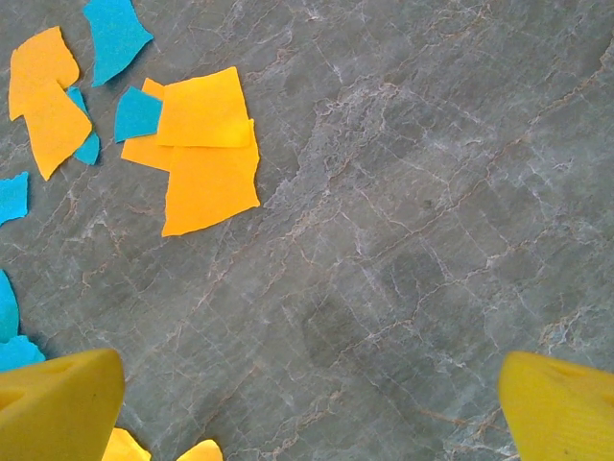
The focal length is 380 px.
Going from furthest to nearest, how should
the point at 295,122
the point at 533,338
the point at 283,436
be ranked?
the point at 295,122 → the point at 283,436 → the point at 533,338

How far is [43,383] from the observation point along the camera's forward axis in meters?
0.07

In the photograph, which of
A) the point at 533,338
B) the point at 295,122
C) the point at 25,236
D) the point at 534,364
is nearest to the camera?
the point at 534,364

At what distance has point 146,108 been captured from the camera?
0.783 ft

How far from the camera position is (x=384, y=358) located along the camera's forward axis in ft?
0.60

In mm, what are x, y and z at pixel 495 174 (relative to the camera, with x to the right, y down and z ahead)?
(90, -26, 182)

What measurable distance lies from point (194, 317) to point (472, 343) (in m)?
0.15

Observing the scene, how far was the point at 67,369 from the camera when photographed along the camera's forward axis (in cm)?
8.0

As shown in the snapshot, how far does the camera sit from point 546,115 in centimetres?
18.0

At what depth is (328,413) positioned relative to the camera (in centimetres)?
18.7

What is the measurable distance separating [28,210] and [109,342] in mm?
113

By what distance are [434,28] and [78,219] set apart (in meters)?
0.24

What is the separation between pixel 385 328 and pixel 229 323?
8.5 centimetres

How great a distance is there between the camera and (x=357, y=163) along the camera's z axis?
0.659 feet

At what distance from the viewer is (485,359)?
0.17 meters

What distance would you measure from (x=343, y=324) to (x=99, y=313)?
15.3 cm

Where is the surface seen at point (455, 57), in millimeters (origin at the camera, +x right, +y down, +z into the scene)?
(76, -89, 195)

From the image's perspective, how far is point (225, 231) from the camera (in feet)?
0.71

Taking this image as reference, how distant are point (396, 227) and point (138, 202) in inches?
6.21

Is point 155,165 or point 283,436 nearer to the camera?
point 283,436

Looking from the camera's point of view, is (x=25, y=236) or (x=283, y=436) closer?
(x=283, y=436)

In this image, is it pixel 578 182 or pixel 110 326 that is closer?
pixel 578 182

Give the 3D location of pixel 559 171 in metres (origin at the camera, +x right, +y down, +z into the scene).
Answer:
(0.117, -0.026, 0.175)
